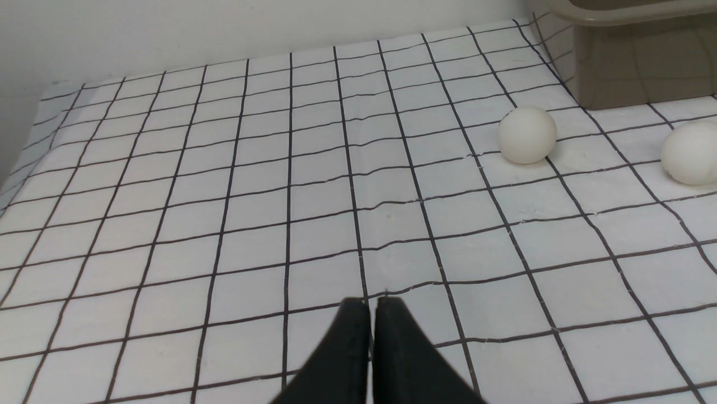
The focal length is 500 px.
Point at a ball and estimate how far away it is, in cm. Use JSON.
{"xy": [526, 128], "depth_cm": 34.4}
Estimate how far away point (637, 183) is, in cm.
33.4
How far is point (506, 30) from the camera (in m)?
0.52
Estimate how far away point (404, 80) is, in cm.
47.6
